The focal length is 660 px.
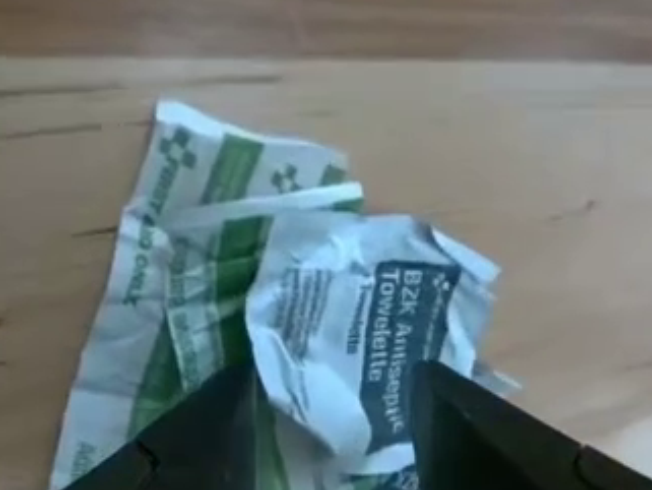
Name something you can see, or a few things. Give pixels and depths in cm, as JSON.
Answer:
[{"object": "crumpled white antiseptic towelette sachet", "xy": [366, 336], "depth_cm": 11.8}]

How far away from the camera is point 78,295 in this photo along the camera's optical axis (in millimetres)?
95

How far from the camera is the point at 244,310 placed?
10.5cm

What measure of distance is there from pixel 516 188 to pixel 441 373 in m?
0.06

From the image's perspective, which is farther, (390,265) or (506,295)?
(506,295)

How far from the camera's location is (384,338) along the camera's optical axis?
12.1 cm

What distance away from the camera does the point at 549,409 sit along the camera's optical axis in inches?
6.71

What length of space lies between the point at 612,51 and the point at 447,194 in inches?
1.90

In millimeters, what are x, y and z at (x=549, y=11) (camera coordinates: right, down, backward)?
(42, -44, -129)

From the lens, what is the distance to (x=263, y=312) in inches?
4.18

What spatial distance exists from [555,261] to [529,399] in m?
0.04

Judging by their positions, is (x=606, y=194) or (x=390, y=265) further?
(x=606, y=194)

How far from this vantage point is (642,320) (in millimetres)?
181

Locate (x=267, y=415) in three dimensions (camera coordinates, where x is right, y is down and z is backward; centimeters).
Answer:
(-1.0, 2.9, -11.1)

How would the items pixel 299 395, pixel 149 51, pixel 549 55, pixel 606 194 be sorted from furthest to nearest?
pixel 606 194, pixel 549 55, pixel 299 395, pixel 149 51

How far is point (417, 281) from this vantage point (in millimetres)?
122

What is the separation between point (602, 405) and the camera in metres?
0.18

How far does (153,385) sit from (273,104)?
0.05 m
